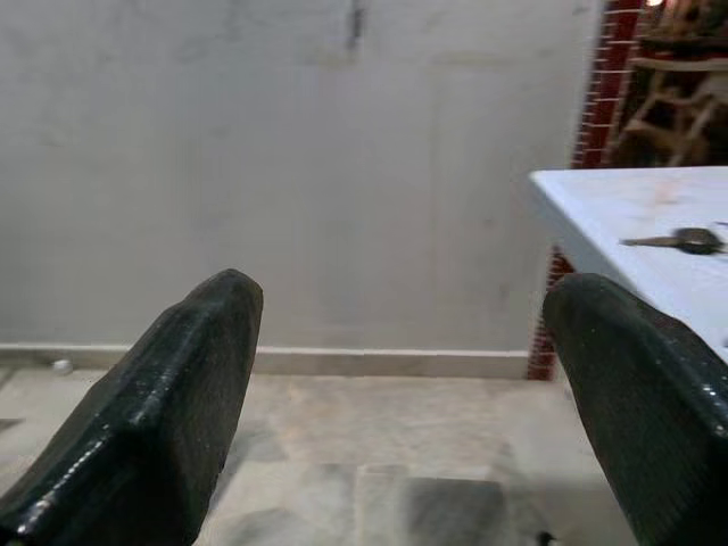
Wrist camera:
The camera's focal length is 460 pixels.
Roughly how far is the point at <423, 454> from the point at <220, 18> in the actual scene in centimetres?
=> Approximately 100.6 centimeters.
Q: distance between the point at <544, 64> and the point at <425, 522> in centimetres?
=> They're about 93.4 centimeters apart.
What depth would a depth sensor at the camera report for the point at <544, 64> in centimetres?
=> Maybe 89.3 centimeters.
Report the point-to-point distance between the point at <455, 114> and the point at <178, 99>. In centimetres, please.
=> Looks like 57.2 centimeters.
What depth does the camera see the point at <425, 522> at in centimetres?
=> Close to 90.3 centimeters.
The point at <220, 18> and the point at <423, 454>: which is further from the camera?
=> It's the point at <423, 454>.
What is the depth value of the point at <71, 135> in centimetres?
=> It's about 98.8 centimeters away.
